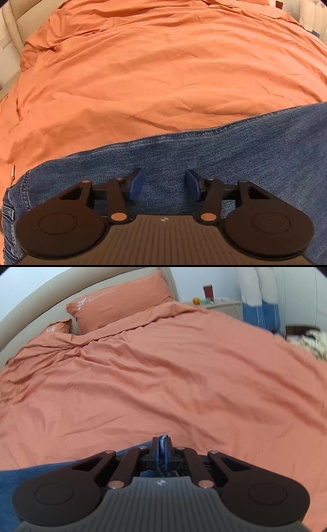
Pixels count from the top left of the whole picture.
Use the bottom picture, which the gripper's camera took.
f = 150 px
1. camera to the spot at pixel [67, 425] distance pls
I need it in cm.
24.3
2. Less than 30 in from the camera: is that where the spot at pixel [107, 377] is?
Yes.
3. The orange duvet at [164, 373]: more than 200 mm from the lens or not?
Yes.
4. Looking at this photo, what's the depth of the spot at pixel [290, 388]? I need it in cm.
17.4
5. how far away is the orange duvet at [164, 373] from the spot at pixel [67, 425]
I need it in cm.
20.4
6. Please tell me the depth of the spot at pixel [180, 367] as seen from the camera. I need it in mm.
250
